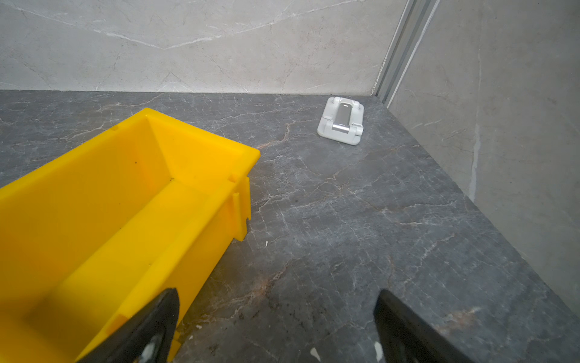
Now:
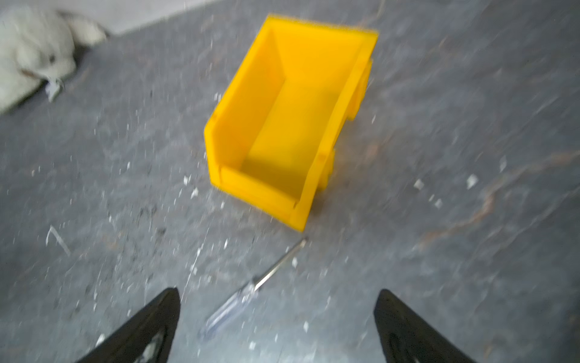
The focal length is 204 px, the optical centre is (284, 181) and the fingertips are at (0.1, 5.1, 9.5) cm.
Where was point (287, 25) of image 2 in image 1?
[163, 117]
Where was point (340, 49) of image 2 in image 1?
[223, 156]
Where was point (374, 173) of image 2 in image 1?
[258, 329]
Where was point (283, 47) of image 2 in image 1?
[164, 141]
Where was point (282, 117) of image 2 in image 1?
[150, 226]
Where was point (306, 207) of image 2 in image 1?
out of view
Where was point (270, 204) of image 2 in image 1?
out of view
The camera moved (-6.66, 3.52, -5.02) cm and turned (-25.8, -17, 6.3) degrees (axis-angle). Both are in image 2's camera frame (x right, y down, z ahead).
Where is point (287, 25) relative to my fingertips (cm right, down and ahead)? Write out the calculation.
Same point in image 1: (163, 117)
Lens distortion: small
Without the rotation = (163, 117) rotated by (25.8, 17, -6.3) degrees = (203, 24)
Shift in x = 203 − 287 = -84 px
Pixels from centre = 203 − 284 = -81 px
Depth = (focal length × move right − pixels from centre × move ahead) / shift = (204 × (-6.66) − (-81) × (-5.02)) / (-84) = (-1358.64 − 406.62) / (-84) = -1765.26 / (-84) = 21.0 cm
Right of the camera ≈ 0.3 cm
Down from the camera ≈ -15.0 cm
From the fingertips = (right, down, depth) − fingertips = (0.3, -15.0, 21.0) − (0.1, 5.1, 9.5) = (0.2, -20.1, 11.5) cm
Between the fingers? no
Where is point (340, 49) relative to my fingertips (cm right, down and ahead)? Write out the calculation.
Same point in image 1: (223, 156)
Lens distortion: small
Without the rotation = (223, 156) rotated by (25.8, 17, -6.3) degrees = (273, 58)
Shift in x = 273 − 340 = -67 px
Pixels from centre = 273 − 284 = -11 px
Depth = (focal length × move right − pixels from centre × move ahead) / shift = (204 × (-6.66) − (-11) × (-5.02)) / (-67) = (-1358.64 − 55.22) / (-67) = -1413.86 / (-67) = 21.1 cm
Right of the camera ≈ 5.9 cm
Down from the camera ≈ -12.8 cm
From the fingertips = (right, down, depth) − fingertips = (5.9, -12.8, 21.1) − (0.1, 5.1, 9.5) = (5.8, -17.9, 11.6) cm
Between the fingers? no
